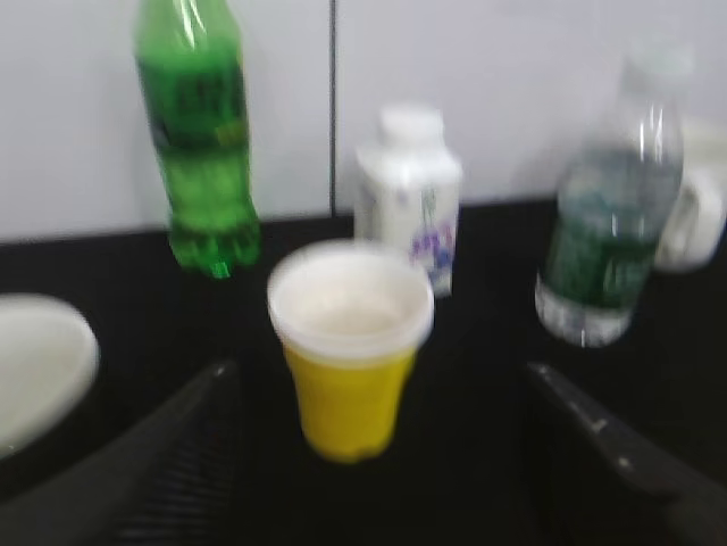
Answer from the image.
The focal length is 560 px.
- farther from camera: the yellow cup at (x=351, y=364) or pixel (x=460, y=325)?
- Pixel (x=460, y=325)
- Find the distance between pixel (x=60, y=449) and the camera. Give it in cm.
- 18.8 cm
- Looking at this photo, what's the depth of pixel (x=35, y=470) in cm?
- 18.3 cm
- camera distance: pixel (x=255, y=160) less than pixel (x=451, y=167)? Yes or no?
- No
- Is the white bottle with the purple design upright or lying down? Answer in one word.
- Upright
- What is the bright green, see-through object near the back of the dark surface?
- It is a green plastic bottle.
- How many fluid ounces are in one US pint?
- 16 US fluid ounces
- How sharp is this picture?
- Blurry and out of focus
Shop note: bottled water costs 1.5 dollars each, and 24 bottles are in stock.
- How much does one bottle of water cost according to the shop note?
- One bottle of water costs 1.5 dollars.
